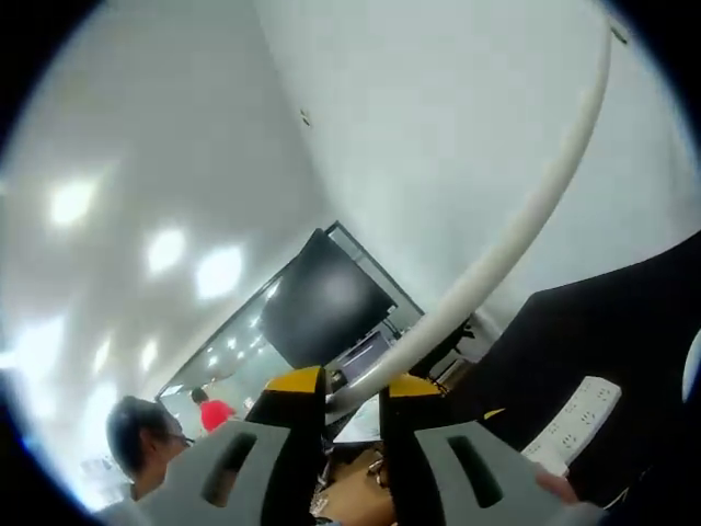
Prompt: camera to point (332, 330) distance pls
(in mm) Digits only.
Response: 824

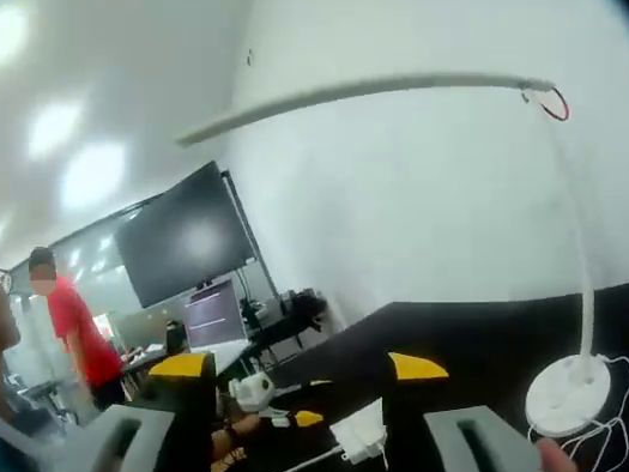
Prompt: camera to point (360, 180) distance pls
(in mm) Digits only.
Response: 945

